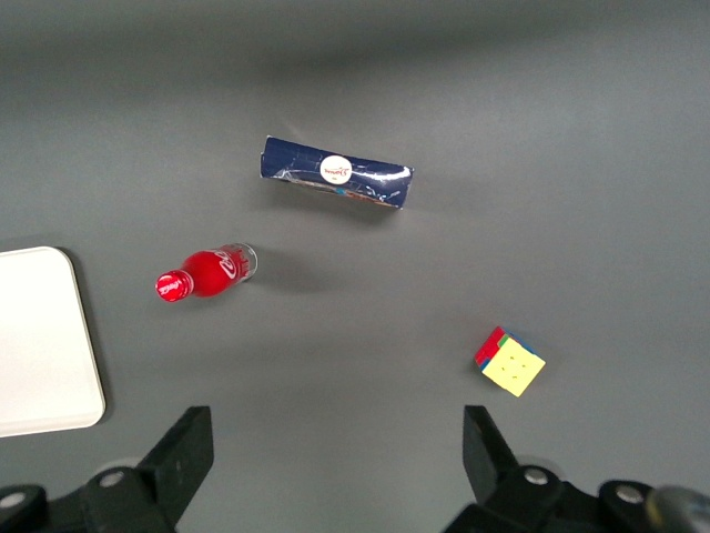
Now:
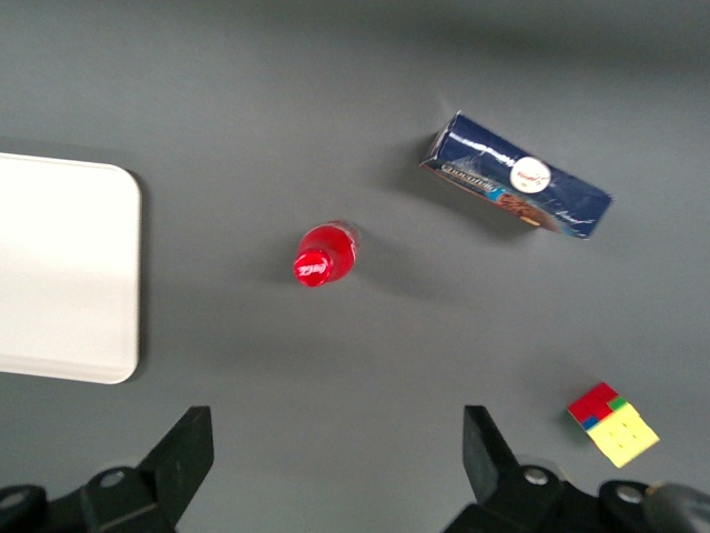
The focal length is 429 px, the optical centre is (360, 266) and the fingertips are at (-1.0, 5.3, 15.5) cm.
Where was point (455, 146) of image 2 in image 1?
[271, 163]
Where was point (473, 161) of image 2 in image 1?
[288, 171]
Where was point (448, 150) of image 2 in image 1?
[267, 167]
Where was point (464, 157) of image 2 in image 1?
[280, 170]
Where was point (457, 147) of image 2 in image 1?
[273, 163]
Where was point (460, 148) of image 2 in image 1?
[275, 163]
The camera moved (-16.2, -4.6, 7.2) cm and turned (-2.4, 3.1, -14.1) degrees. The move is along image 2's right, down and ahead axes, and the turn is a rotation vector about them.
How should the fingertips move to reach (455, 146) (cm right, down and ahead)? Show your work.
Match in image 1: (271, 163)
Lens distortion: small
Corrected for the turn = (271, 163) rotated by (2.4, -3.1, 14.1) degrees = (276, 121)
Parallax in x = 276 - 455 = -179 px
Pixels from centre = 276 - 360 = -84 px
Depth = (focal length * move right - pixels from centre * move ahead) / parallax = (429 * (-16.2) - (-84) * 7.2) / (-179) = (-6949.8 - (-604.8)) / (-179) = -6345 / (-179) = 35.4 cm
Right of the camera = (x - centre x) * depth / focal length = (455 - 360) * 35.4 / 429 = 7.8 cm
Down from the camera = (y - centre y) * depth / focal length = (146 - 266) * 35.4 / 429 = -9.9 cm
From the fingertips = (right, down, depth) - fingertips = (7.8, -9.9, 35.4) - (-1.0, 5.3, 15.5) = (8.8, -15.2, 19.9) cm
Would the fingertips close on that exact spot? no
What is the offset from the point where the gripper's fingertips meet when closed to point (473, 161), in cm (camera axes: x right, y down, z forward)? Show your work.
Match in image 1: (288, 171)
Lens distortion: small
Corrected for the turn = (288, 171) rotated by (2.4, -3.1, 14.1) degrees = (291, 133)
Parallax in x = 291 - 473 = -182 px
Pixels from centre = 291 - 360 = -69 px
Depth = (focal length * move right - pixels from centre * move ahead) / parallax = (429 * (-16.2) - (-69) * 7.2) / (-182) = (-6949.8 - (-496.8)) / (-182) = -6453 / (-182) = 35.5 cm
Right of the camera = (x - centre x) * depth / focal length = (473 - 360) * 35.5 / 429 = 9.4 cm
Down from the camera = (y - centre y) * depth / focal length = (161 - 266) * 35.5 / 429 = -8.7 cm
From the fingertips = (right, down, depth) - fingertips = (9.4, -8.7, 35.5) - (-1.0, 5.3, 15.5) = (10.4, -14.0, 20.0) cm
Would the fingertips close on that exact spot? no
